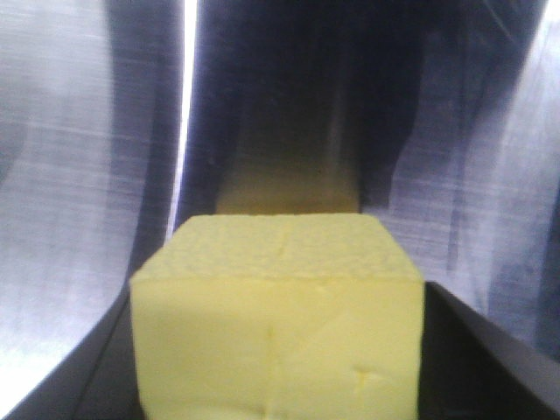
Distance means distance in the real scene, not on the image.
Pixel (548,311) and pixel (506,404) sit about 4.2 inches from each other.
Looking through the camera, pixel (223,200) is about 6.2 inches away.
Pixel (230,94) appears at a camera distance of 5.9 inches.
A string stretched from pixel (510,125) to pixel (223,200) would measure 4.0 inches.
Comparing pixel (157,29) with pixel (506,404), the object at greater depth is pixel (157,29).
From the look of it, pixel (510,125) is 5.8 inches from the camera.
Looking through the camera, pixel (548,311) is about 6.2 inches away.
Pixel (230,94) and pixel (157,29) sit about 1.3 inches from each other.
